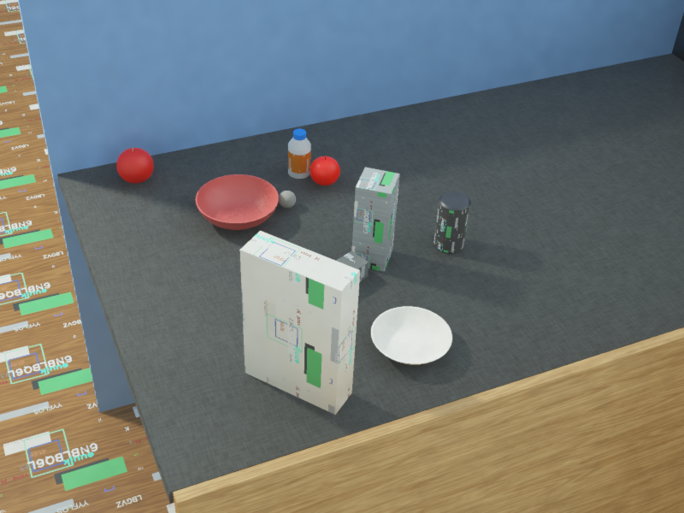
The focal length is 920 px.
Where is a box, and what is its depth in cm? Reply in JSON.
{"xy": [375, 216], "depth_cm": 184.3}
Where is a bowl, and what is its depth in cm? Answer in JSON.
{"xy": [237, 201], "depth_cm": 208.8}
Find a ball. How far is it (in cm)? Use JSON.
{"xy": [286, 199], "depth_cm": 205.7}
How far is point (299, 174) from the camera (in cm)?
216.8
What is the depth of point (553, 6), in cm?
245.5
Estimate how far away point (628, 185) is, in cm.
220.8
